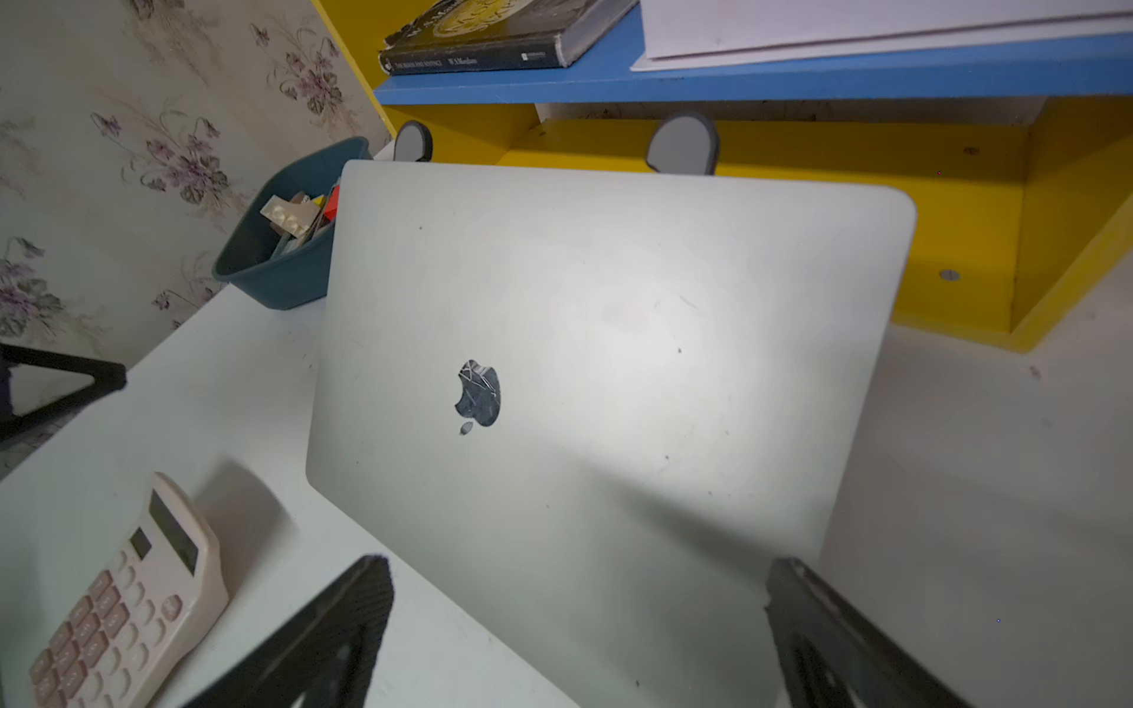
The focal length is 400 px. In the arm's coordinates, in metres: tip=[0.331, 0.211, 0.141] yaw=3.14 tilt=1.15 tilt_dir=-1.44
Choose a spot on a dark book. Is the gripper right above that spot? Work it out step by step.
Dark book: pixel (470, 35)
Spot straight below the gripper: (632, 623)
Gap right in the picture ≈ -0.076 m
Gap up in the picture ≈ 0.353 m
Picture right, in the arm's axes = (cos(yaw), sin(yaw)) = (cos(3.14), sin(3.14)) = (-1.000, 0.002)
Picture up, in the arm's axes = (-sin(yaw), cos(yaw)) = (-0.002, -1.000)
Move = gap right · picture right + gap up · picture up = -0.076 · (-1.000, 0.002) + 0.353 · (-0.002, -1.000) = (0.075, -0.353) m
New position = tip + move = (0.331, 0.211) + (0.075, -0.353) = (0.406, -0.142) m
Length of the move = √(0.075² + (-0.353)²) = 0.361 m
Lined up (within 0.02 m)? 0.361 ≥ 0.02, so no
